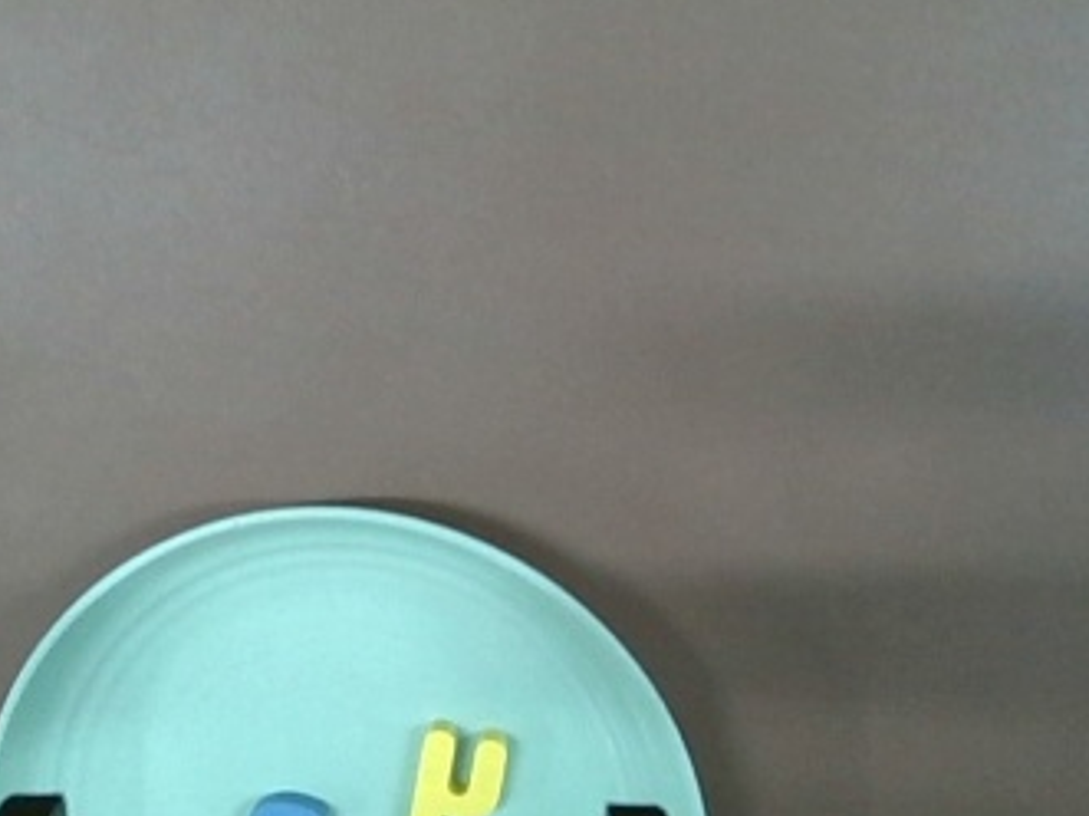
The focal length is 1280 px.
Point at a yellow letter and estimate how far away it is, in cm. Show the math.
Pixel: (439, 801)
Edge pixels: (415, 780), (503, 796)
Apparent size = √((503 − 415)² + (796 − 780)²) = 89 px
True size ≈ 2.4 cm
Depth = focal length × true size / apparent size = 1280 × 2.4 / 89 = 34.5 cm
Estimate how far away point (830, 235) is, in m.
0.334
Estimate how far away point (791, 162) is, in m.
0.333
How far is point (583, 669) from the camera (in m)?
0.343
